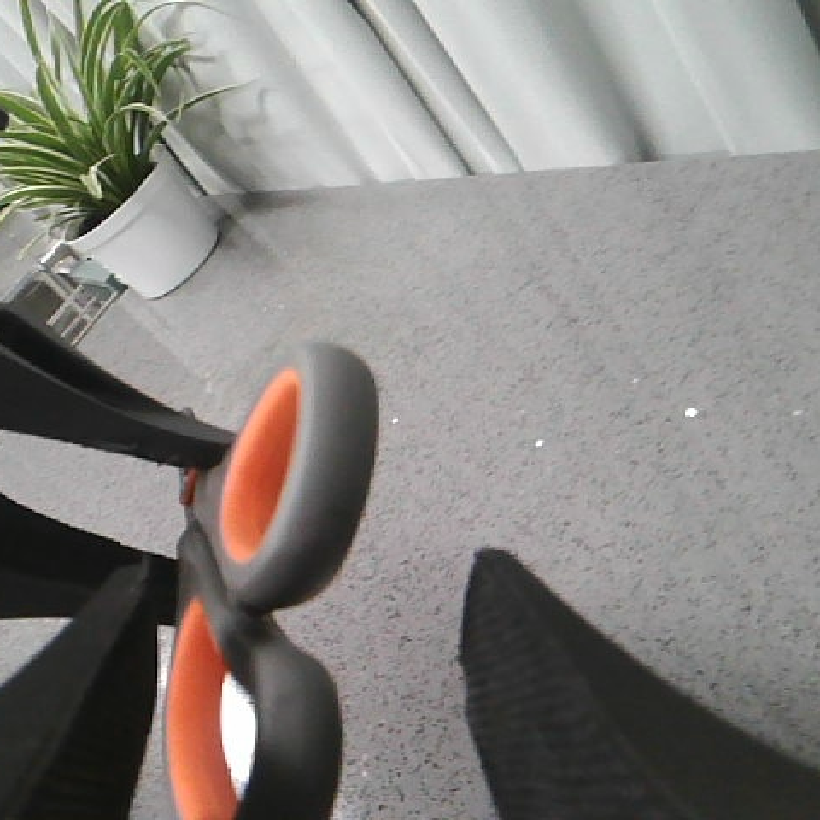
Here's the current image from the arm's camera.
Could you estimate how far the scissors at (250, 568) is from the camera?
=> 4.5 in
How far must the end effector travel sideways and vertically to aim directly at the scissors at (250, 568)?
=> 0.4 in left and 0.3 in up
